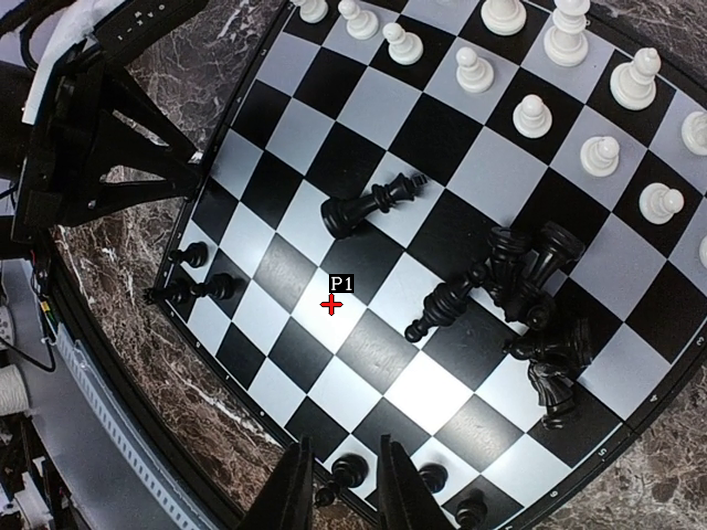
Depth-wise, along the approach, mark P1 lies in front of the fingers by 96mm.
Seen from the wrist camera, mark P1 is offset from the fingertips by 6mm to the left.
